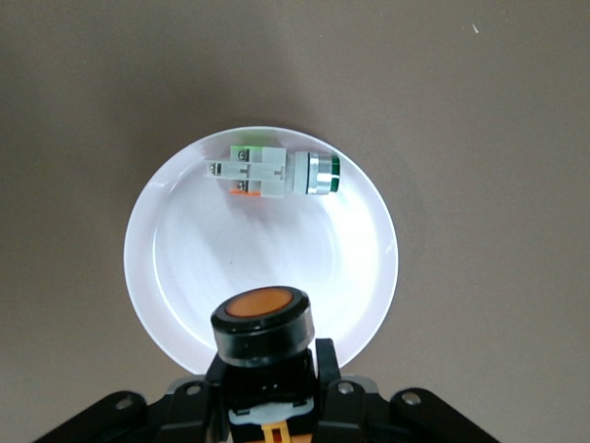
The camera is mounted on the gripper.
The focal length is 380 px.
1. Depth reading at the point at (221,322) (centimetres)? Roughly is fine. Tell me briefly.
It's 12 cm away.
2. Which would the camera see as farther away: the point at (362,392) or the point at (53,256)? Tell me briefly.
The farther one is the point at (53,256).
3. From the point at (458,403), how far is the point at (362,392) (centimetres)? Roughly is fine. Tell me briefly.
About 23 cm apart.
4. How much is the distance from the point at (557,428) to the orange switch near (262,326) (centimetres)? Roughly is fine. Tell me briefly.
Around 31 cm, point to point.
